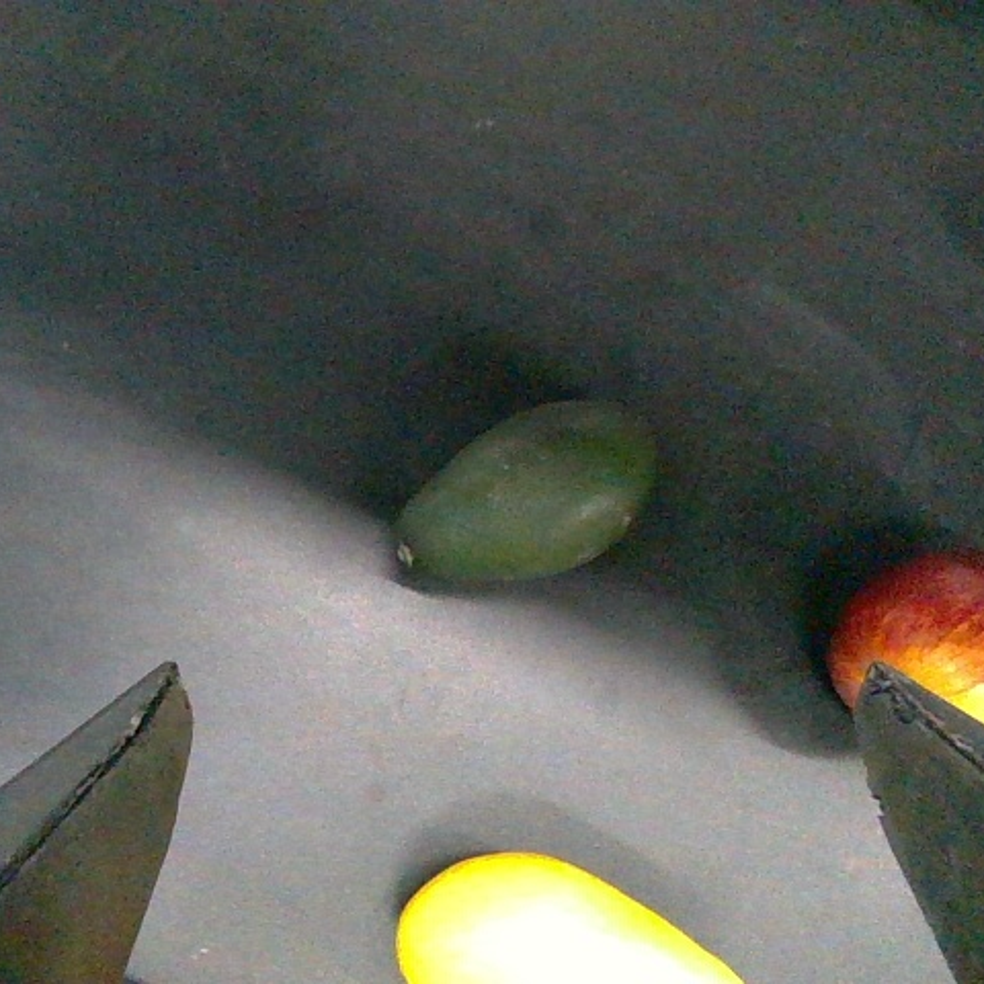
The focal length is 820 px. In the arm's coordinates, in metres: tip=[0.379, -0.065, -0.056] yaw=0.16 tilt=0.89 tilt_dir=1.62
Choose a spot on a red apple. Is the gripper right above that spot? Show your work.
Red apple: at (960, 648)
Going straight down, the gripper lands at: (379, 760)
Gap right in the picture ≈ 0.184 m
Gap up in the picture ≈ 0.035 m
Picture right, in the arm's axes = (cos(yaw), sin(yaw)) = (cos(0.16), sin(0.16)) = (0.987, 0.159)
Picture up, in the arm's axes = (-sin(yaw), cos(yaw)) = (-0.159, 0.987)
Move = gap right × picture right + gap up × picture up = 0.184 × (0.987, 0.159) + 0.035 × (-0.159, 0.987) = (0.176, 0.064) m
Target = tip + move = (0.379, -0.065) + (0.176, 0.064) = (0.555, -0.001) m
Distance to move = √(0.176² + 0.064²) = 0.187 m
Lined up (within 0.02 m)? 0.187 ≥ 0.02, so no
